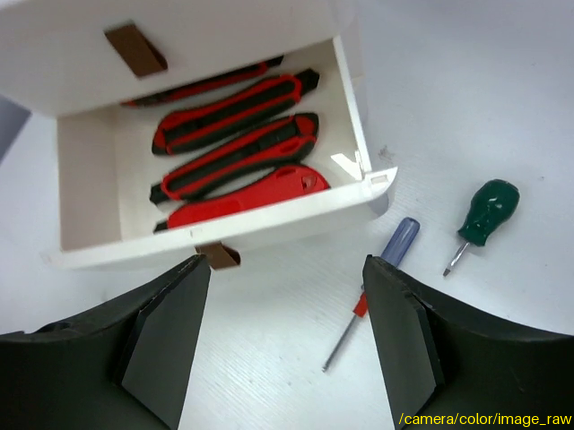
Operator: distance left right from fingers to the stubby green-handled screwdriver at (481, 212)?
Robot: 0.168 m to the right
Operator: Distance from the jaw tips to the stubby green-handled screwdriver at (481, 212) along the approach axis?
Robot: roughly 0.116 m
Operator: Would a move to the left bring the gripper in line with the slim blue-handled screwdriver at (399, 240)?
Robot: no
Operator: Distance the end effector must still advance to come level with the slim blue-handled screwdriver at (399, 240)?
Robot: roughly 0.113 m
